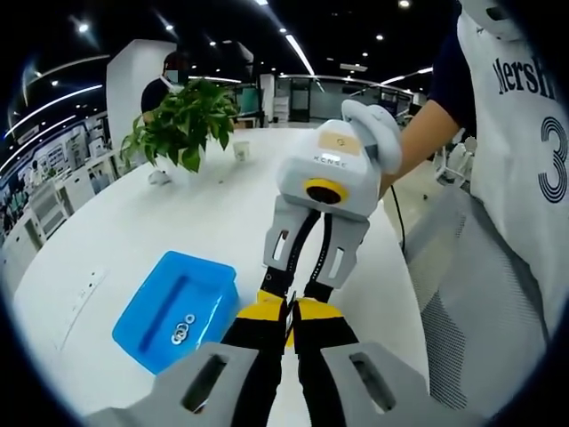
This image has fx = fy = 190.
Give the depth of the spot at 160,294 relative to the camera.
8.2 inches
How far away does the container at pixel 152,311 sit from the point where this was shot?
7.4 inches
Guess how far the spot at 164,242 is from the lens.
13.0 inches
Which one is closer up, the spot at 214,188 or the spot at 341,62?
the spot at 214,188
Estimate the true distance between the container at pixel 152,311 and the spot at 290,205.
9.6 inches
